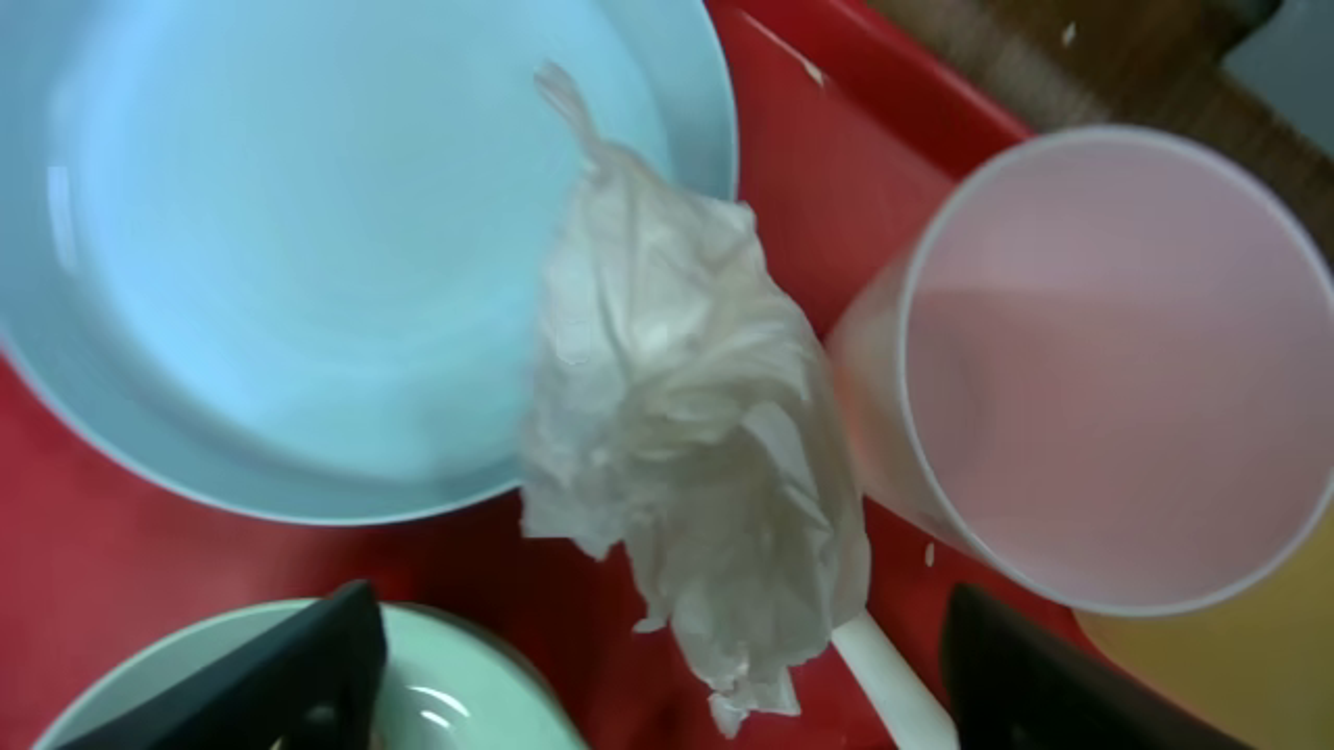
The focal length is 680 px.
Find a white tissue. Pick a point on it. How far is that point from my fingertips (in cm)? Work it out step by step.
Where the fingertips would meet: pixel (662, 616), depth ≈ 9.5 cm
White tissue: pixel (688, 465), depth ≈ 12.1 cm
Ahead = object depth − fingertip depth = 12.1 − 9.5 = 2.6 cm
Right of the fingertips ≈ 0.4 cm
Down from the fingertips ≈ -1.8 cm
Distance = √(ahead² + right² + down²) = √(2.6² + 0.4² + (-1.8)²) = 3.2 cm
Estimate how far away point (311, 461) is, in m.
0.172
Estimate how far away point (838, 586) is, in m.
0.120
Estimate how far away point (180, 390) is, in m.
0.171
